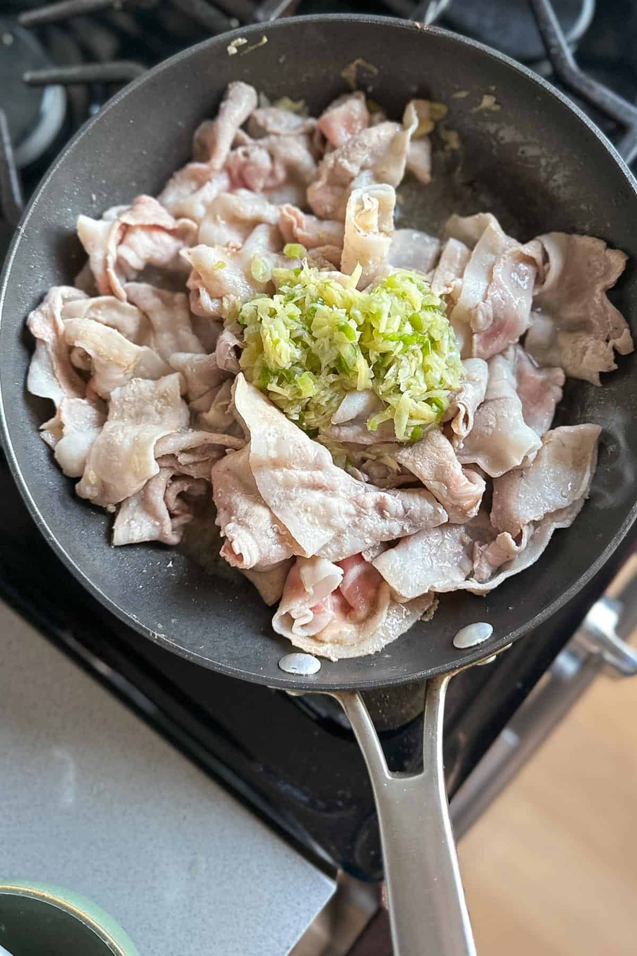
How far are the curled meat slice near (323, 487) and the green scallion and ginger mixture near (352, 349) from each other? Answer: Approximately 5.8 centimetres
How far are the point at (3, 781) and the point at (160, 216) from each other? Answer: Approximately 25.9 centimetres
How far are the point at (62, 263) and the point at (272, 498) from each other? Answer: Approximately 15.0 centimetres
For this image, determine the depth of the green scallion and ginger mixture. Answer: Approximately 45.2 centimetres
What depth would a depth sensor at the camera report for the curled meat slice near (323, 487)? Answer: Approximately 45.9 centimetres
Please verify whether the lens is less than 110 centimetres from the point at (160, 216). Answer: Yes
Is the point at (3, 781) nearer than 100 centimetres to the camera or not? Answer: Yes
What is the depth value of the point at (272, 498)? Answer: Approximately 45.9 centimetres
